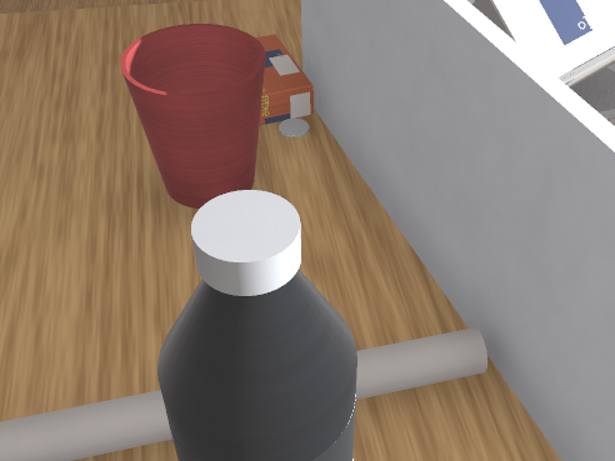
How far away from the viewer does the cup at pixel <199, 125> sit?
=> 17.8 inches
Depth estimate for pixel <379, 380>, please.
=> 15.0 inches
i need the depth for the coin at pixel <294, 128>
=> 22.7 inches
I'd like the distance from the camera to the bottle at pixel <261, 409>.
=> 8.8 inches
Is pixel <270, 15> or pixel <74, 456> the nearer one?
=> pixel <74, 456>
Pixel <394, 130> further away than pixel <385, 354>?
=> yep
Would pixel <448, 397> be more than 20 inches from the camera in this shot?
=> nope
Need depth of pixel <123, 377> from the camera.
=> 16.1 inches
